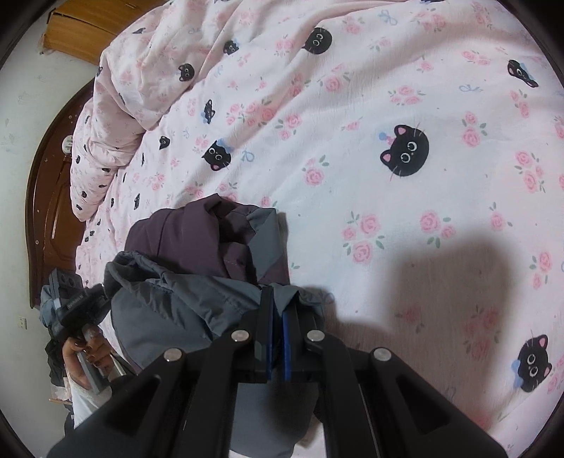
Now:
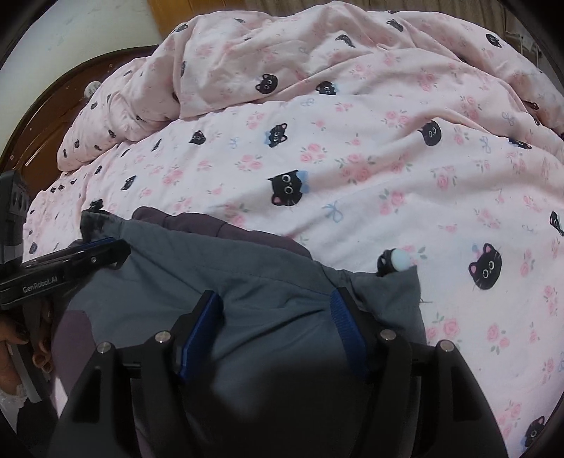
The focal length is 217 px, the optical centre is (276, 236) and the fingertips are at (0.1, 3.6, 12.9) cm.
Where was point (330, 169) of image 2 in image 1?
[237, 127]
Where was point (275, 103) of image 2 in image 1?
[199, 84]
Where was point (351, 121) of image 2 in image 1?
[253, 68]
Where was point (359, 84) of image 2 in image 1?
[250, 28]
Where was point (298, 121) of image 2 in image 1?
[218, 91]
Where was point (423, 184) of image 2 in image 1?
[316, 96]
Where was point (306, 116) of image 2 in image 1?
[222, 84]
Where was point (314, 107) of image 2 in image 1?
[224, 73]
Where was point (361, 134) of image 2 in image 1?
[264, 75]
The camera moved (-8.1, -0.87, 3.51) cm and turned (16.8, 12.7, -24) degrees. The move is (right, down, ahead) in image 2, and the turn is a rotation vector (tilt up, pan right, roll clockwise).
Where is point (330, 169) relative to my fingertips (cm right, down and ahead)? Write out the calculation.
Match in image 1: (237, 127)
Lens distortion: noticeable, but triangulation still works here
With the camera's turn undone = (237, 127) rotated by (-16.8, -12.7, 24) degrees = (226, 179)
Shift in x = 226 - 330 = -104 px
Pixels from centre = 226 - 276 = -50 px
Depth = (focal length · move right - pixels from centre · move ahead) / shift = (217 · (-8.1) - (-50) · 3.51) / (-104) = (-1757.7 - (-175.5)) / (-104) = -1582.2 / (-104) = 15.2 cm
Right of the camera ≈ 4.0 cm
Down from the camera ≈ -5.0 cm
Offset = (right, down, depth) - fingertips = (4.0, -5.0, 15.2) - (0.1, 3.6, 12.9) = (3.9, -8.6, 2.3) cm
Between the fingers? no
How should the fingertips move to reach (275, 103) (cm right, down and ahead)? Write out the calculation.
Match in image 1: (199, 84)
Lens distortion: noticeable, but triangulation still works here
With the camera's turn undone = (199, 84) rotated by (-16.8, -12.7, 24) degrees = (211, 132)
Shift in x = 211 - 275 = -64 px
Pixels from centre = 211 - 276 = -65 px
Depth = (focal length · move right - pixels from centre · move ahead) / shift = (217 · (-8.1) - (-65) · 3.51) / (-64) = (-1757.7 - (-228.15)) / (-64) = -1529.55 / (-64) = 23.9 cm
Right of the camera ≈ -0.1 cm
Down from the camera ≈ -17.0 cm
Offset = (right, down, depth) - fingertips = (-0.1, -17.0, 23.9) - (0.1, 3.6, 12.9) = (-0.2, -20.6, 11.0) cm
Between the fingers? no
